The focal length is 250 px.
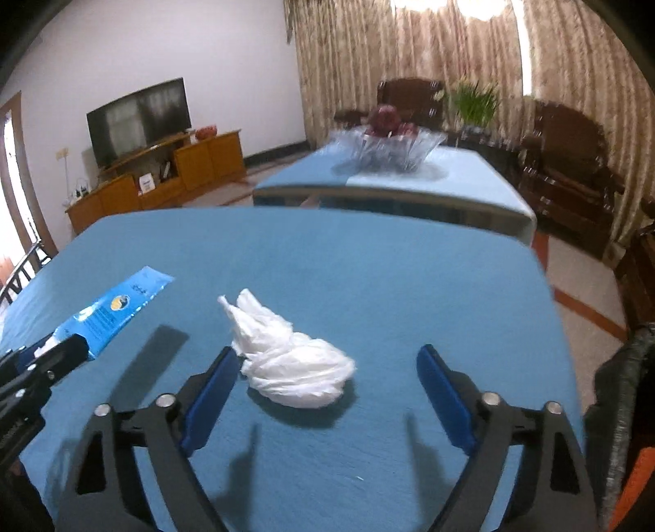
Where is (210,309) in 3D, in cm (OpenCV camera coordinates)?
(-11.1, 3.0, 22.0)

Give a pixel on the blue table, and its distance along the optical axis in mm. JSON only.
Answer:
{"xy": [369, 262], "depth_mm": 252}

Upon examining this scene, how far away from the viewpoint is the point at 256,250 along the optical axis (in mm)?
293

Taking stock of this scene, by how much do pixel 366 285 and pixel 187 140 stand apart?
2.973 meters

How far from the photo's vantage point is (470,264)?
235mm

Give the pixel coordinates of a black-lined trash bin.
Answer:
(622,413)

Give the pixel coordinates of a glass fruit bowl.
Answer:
(389, 145)

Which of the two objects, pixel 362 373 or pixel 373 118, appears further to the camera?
pixel 373 118

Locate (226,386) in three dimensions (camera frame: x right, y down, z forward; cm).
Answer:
(-4.1, 4.4, 9.1)

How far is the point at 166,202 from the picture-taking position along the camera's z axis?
2126 millimetres

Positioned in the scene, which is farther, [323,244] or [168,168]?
[168,168]

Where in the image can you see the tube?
(111, 309)

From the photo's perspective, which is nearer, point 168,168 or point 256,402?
point 256,402

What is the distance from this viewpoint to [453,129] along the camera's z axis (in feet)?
6.270

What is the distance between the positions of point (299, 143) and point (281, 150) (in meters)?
0.359

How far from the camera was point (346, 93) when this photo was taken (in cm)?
259.5

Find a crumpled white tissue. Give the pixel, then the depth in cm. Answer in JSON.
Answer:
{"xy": [293, 366], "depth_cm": 12.9}

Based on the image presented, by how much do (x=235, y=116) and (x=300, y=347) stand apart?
11.165 ft

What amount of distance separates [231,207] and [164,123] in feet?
8.468

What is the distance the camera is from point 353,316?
198 mm

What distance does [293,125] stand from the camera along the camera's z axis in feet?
10.698

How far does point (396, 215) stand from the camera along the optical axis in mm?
435
